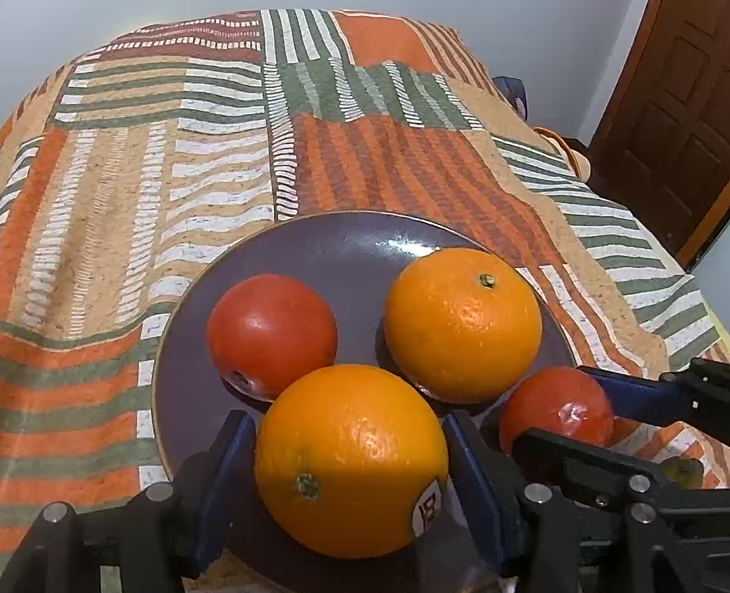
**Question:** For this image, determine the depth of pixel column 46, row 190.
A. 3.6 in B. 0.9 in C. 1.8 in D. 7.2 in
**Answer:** D

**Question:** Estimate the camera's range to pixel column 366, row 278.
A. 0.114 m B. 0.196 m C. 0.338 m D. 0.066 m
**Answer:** B

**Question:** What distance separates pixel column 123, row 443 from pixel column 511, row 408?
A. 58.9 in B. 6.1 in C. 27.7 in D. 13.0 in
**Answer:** B

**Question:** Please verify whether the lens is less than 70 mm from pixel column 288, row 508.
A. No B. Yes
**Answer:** A

